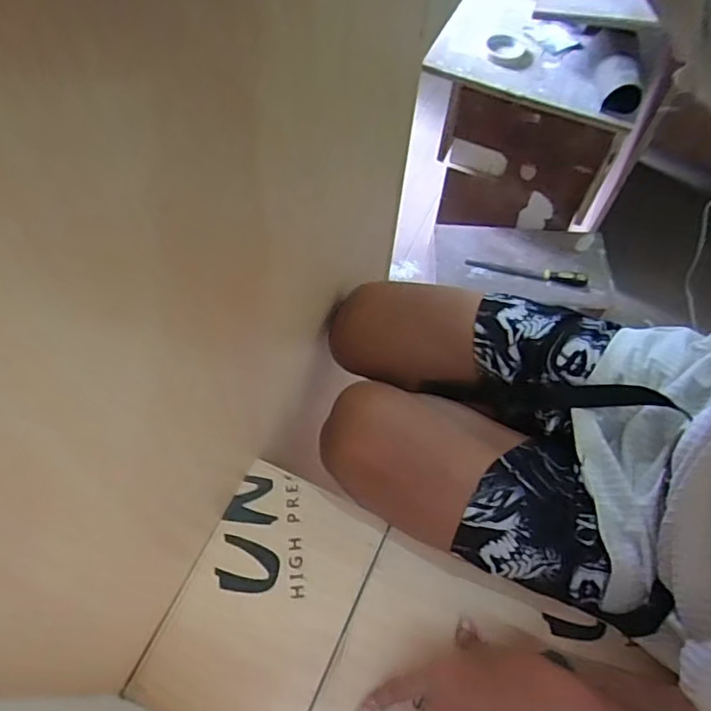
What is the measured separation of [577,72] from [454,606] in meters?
1.114

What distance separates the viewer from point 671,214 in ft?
6.040

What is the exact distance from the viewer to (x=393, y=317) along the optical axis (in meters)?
0.593

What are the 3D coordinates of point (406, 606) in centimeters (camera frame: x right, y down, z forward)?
(4.6, 22.6, 52.6)

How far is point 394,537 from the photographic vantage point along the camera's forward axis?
560 mm

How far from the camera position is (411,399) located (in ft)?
1.896

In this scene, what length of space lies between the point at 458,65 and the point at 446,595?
1075 mm

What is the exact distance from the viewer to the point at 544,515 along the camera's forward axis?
51.1 cm

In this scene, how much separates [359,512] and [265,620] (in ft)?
0.422

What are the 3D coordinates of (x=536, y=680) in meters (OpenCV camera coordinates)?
(0.127, 0.229, 0.411)

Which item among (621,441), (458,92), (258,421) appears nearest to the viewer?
(621,441)

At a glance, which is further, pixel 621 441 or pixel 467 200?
pixel 467 200

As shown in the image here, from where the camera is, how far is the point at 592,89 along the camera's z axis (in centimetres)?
117.3

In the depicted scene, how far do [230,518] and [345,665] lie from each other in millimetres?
169

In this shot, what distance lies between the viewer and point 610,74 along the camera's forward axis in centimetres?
115.4

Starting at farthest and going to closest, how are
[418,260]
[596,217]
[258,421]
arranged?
[418,260] > [596,217] > [258,421]

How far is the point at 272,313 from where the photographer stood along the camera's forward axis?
630 millimetres

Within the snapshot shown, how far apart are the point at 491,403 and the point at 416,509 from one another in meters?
0.136

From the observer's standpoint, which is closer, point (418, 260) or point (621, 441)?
point (621, 441)

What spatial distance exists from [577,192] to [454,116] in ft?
1.138

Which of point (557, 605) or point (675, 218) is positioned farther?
point (675, 218)

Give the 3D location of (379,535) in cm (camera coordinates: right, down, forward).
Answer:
(2.3, 17.3, 56.0)

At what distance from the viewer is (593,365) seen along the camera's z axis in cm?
56.0
